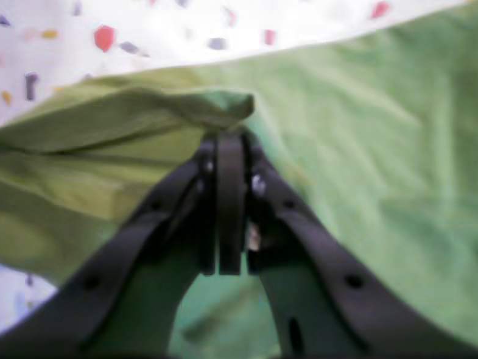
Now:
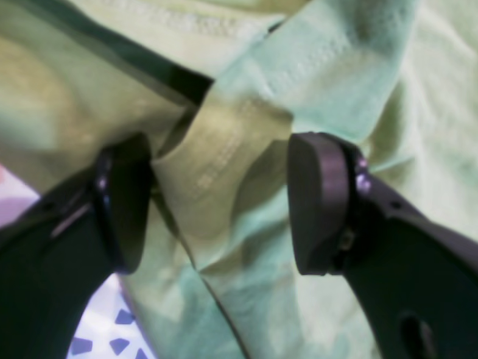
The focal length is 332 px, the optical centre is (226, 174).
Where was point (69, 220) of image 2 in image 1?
on the gripper
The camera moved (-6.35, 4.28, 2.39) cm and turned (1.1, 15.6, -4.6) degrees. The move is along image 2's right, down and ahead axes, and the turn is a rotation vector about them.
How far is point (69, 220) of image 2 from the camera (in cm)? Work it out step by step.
Same point in image 1: it moves with the camera, so can't triangulate
Depth by eye: about 7.5 cm
